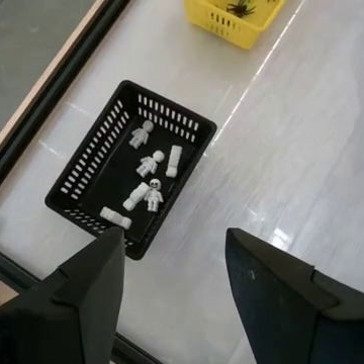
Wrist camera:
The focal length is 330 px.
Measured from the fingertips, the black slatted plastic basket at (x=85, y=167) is 26 centimeters away.
